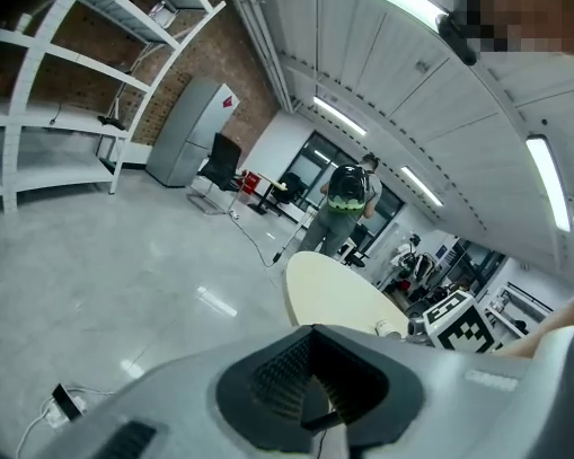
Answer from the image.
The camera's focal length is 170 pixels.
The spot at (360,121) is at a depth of 11 feet.
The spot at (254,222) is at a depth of 10 feet.
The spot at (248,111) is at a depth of 12 feet.
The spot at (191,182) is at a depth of 8 feet.
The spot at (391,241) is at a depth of 14 feet.
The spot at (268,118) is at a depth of 15 feet.
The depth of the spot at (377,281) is 13 feet.
